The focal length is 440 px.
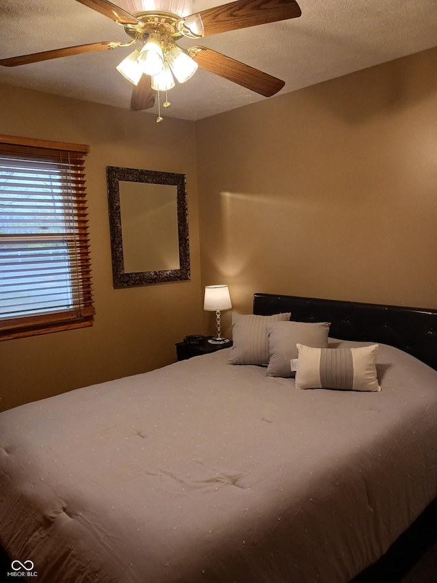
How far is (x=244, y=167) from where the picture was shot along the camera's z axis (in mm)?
3809

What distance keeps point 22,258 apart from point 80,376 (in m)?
1.03

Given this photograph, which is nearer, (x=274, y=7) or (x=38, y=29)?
(x=274, y=7)

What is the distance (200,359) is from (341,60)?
216 centimetres

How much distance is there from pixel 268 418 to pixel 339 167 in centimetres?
195

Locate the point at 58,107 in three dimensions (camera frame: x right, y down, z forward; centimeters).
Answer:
(-119, -137, 328)

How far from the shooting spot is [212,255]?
4203 millimetres

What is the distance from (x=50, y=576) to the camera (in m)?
1.38

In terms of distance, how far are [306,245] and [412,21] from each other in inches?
62.4

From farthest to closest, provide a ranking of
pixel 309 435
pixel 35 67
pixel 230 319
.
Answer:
pixel 230 319 → pixel 35 67 → pixel 309 435

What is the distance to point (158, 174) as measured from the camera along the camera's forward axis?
390cm

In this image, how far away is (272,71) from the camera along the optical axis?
292cm

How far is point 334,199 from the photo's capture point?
322cm

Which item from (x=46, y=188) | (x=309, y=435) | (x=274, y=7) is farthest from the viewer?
(x=46, y=188)

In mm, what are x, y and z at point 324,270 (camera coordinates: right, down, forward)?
(805, -160, 3338)

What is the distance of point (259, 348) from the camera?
293 cm

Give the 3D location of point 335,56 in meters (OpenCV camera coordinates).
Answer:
(0.72, -1.44, 2.70)

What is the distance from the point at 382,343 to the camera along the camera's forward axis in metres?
2.88

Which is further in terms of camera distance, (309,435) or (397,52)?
(397,52)

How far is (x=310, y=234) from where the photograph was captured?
134 inches

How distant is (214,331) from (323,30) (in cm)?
271

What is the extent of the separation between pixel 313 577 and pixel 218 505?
39 centimetres

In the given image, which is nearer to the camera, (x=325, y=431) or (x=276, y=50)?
(x=325, y=431)
